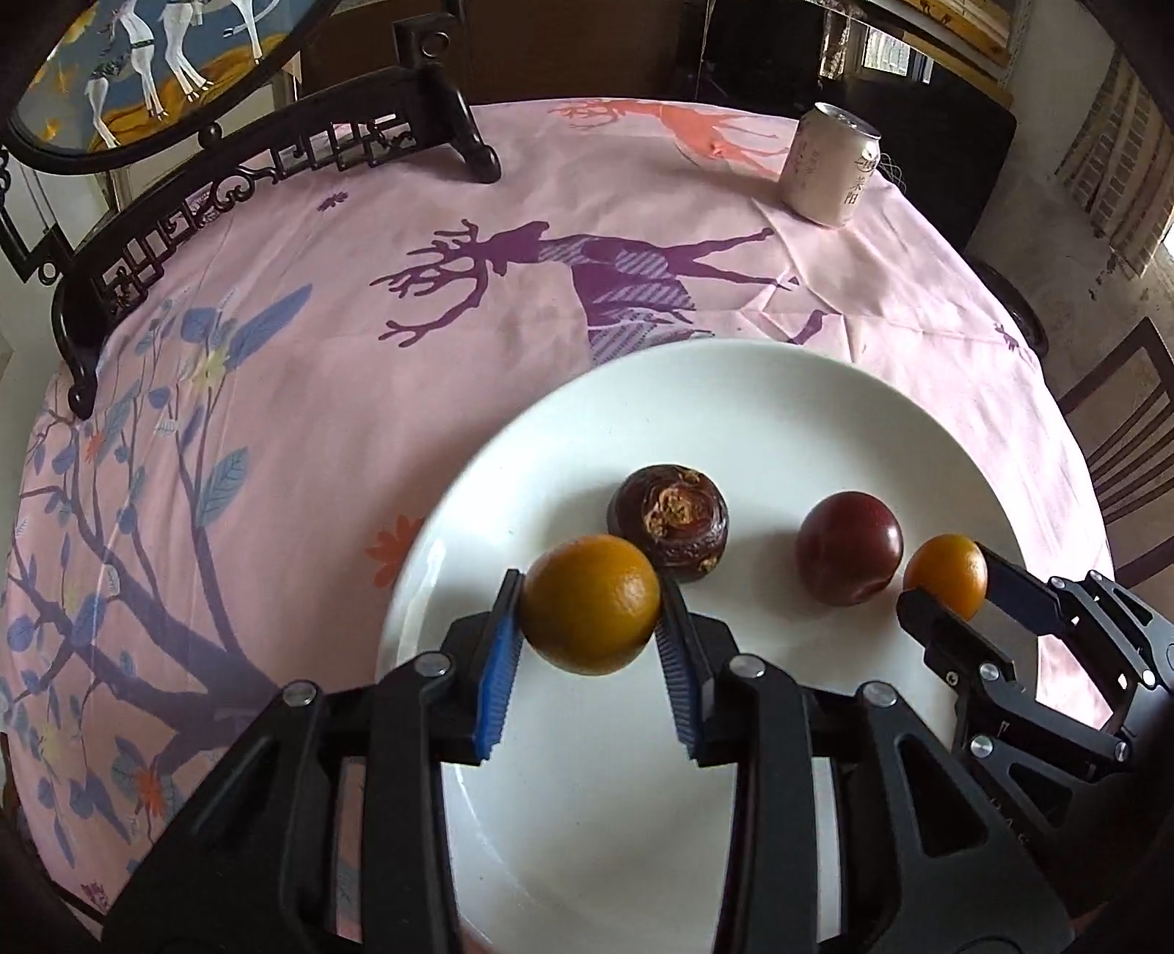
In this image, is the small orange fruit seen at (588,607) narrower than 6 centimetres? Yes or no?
yes
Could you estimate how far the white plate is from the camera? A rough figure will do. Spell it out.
eleven centimetres
